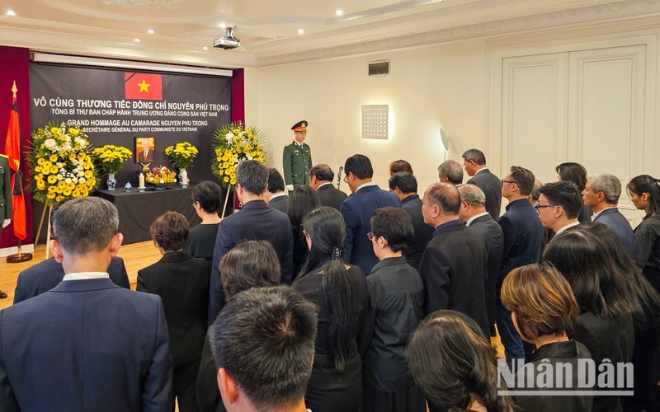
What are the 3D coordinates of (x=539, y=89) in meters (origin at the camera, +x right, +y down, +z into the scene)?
(2.52, -1.41, 6.12)

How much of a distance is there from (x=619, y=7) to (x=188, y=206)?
6.62m

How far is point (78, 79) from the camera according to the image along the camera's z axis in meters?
7.93

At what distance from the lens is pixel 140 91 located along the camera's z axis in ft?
28.4

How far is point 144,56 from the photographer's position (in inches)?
324

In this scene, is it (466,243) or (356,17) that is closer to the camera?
(466,243)

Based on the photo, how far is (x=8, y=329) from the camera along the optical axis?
1.43 metres

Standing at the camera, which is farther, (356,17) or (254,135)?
(254,135)

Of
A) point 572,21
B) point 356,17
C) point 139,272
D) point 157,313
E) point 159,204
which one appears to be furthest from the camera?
point 159,204

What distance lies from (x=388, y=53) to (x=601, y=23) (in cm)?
302

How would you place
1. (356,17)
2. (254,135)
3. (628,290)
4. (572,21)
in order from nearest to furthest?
(628,290), (572,21), (356,17), (254,135)

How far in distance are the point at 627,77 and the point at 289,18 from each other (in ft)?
13.4

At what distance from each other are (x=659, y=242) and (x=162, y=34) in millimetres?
6941

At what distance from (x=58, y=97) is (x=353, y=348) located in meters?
7.38

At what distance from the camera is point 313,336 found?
1116 millimetres

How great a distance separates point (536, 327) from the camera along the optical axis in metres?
1.53

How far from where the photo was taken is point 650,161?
529 cm

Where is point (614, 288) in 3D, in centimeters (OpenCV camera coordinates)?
(103, 30, 184)

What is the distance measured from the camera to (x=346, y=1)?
5844mm

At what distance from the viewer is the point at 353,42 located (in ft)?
25.5

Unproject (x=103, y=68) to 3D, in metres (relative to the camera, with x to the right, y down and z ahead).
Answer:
(-3.64, -2.21, 8.16)

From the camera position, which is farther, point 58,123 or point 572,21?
point 58,123

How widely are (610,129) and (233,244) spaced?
4.68 metres
